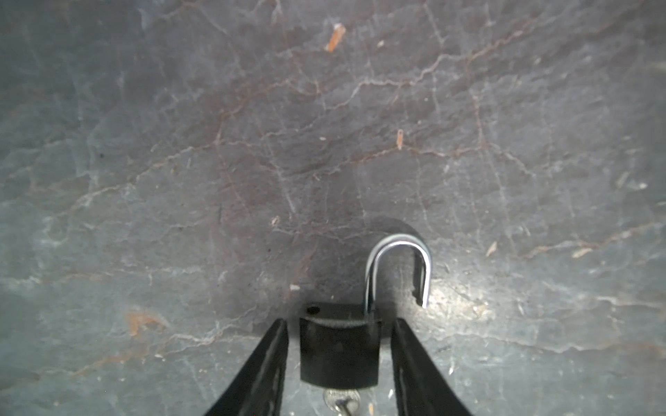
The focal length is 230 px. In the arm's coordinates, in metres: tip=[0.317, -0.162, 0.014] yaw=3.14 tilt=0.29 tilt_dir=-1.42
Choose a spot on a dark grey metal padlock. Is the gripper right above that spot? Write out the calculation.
Dark grey metal padlock: at (341, 330)
Spot straight below the gripper: (335, 335)
Offset right in the picture ≈ 0.003 m
Offset up in the picture ≈ 0.009 m
Picture right, in the arm's axes = (cos(yaw), sin(yaw)) = (cos(3.14), sin(3.14)) = (-1.000, 0.002)
Picture up, in the arm's axes = (-sin(yaw), cos(yaw)) = (-0.002, -1.000)
Move = offset right × picture right + offset up × picture up = 0.003 × (-1.000, 0.002) + 0.009 × (-0.002, -1.000) = (-0.003, -0.009) m
New position = tip + move = (0.317, -0.162) + (-0.003, -0.009) = (0.314, -0.171) m
Length of the move = √((-0.003)² + (-0.009)²) = 0.009 m
Lined up (within 0.02 m)? 0.009 < 0.02, so yes
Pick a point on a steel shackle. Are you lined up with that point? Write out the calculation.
Steel shackle: at (396, 240)
Spot straight below the gripper: (335, 335)
Offset right in the picture ≈ 0.025 m
Offset up in the picture ≈ 0.036 m
Picture right, in the arm's axes = (cos(yaw), sin(yaw)) = (cos(3.14), sin(3.14)) = (-1.000, 0.002)
Picture up, in the arm's axes = (-sin(yaw), cos(yaw)) = (-0.002, -1.000)
Move = offset right × picture right + offset up × picture up = 0.025 × (-1.000, 0.002) + 0.036 × (-0.002, -1.000) = (-0.025, -0.036) m
New position = tip + move = (0.317, -0.162) + (-0.025, -0.036) = (0.292, -0.198) m
Length of the move = √((-0.025)² + (-0.036)²) = 0.044 m
Lined up (within 0.02 m)? 0.044 ≥ 0.02, so no
